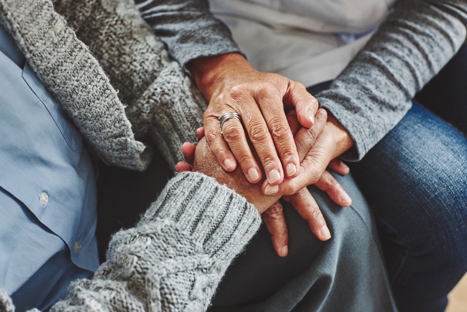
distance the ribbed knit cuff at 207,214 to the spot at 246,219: 41mm
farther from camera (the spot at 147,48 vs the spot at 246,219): The spot at 147,48
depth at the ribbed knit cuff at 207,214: 333mm
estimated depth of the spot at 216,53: 432mm
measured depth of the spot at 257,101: 395mm
